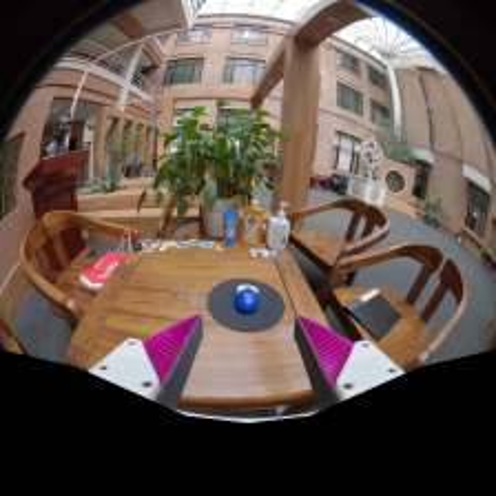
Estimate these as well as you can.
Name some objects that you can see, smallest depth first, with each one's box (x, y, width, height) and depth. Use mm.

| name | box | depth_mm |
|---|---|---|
| blue computer mouse | [235, 286, 24, 28] | 487 |
| round black mat | [208, 279, 75, 53] | 521 |
| red paper bag | [80, 252, 46, 40] | 634 |
| black laptop | [345, 288, 56, 53] | 701 |
| yellow pump bottle | [241, 195, 23, 53] | 750 |
| blue tube | [224, 208, 15, 40] | 750 |
| white pump bottle | [266, 202, 24, 48] | 787 |
| wooden chair | [288, 197, 104, 78] | 1259 |

